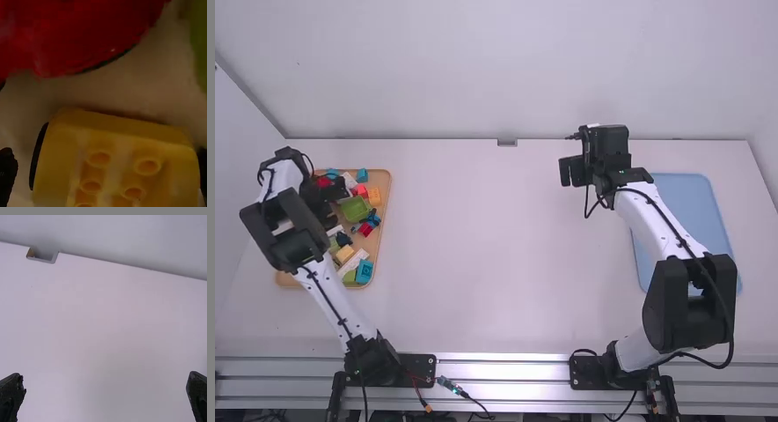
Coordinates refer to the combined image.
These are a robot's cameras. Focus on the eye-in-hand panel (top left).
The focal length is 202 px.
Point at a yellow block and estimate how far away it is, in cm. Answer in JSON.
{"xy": [117, 167], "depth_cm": 7.1}
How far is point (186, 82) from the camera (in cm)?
7.7
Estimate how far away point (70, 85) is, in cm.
7.9
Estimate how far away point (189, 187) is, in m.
0.07
